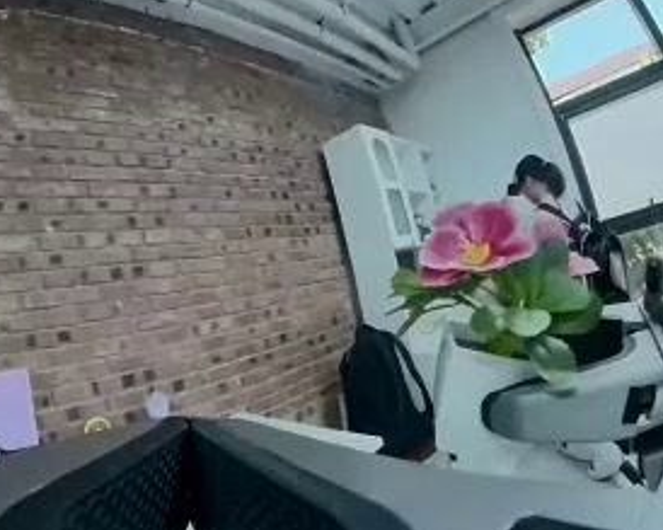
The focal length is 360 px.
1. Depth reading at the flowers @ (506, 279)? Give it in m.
Roughly 0.2 metres
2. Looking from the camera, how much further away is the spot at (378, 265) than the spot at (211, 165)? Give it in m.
Roughly 0.5 metres
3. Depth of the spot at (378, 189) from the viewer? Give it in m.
Roughly 1.9 metres
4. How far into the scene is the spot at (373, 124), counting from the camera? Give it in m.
Roughly 2.9 metres
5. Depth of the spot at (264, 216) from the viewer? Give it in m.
Roughly 1.7 metres
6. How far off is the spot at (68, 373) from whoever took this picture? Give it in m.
Roughly 0.9 metres
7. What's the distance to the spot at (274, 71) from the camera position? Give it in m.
Roughly 2.0 metres
